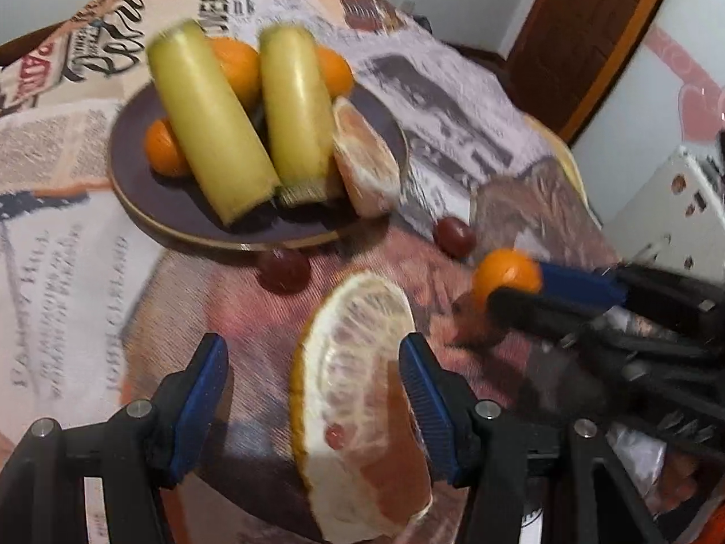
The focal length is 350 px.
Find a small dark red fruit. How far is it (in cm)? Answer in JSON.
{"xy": [284, 270], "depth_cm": 15.5}
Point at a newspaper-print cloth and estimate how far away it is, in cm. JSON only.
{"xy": [16, 298], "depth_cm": 12.5}
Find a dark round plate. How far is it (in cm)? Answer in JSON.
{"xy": [176, 208], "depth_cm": 17.4}
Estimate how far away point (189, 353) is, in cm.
13.8
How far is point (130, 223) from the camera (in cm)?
17.0
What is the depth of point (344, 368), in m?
0.129
